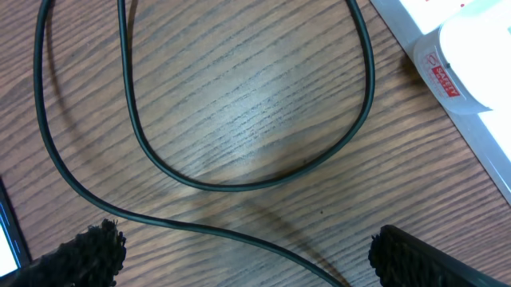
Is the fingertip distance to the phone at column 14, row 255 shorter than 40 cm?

Yes.

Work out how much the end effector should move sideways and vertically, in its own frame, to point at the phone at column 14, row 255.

16.7 cm to the left, 7.6 cm down.

